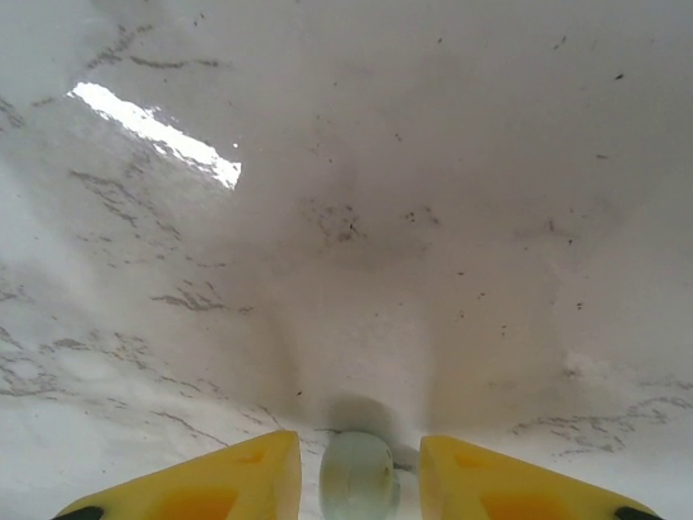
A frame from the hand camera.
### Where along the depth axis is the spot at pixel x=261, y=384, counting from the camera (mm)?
The picture puts the spot at pixel x=261, y=384 at a depth of 96 mm.

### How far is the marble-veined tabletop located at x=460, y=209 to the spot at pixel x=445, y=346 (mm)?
The vector from the marble-veined tabletop located at x=460, y=209 to the spot at pixel x=445, y=346 has a length of 26 mm.

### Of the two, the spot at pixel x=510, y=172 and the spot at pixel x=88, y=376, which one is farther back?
Looking at the spot at pixel x=510, y=172 and the spot at pixel x=88, y=376, the one further back is the spot at pixel x=88, y=376.

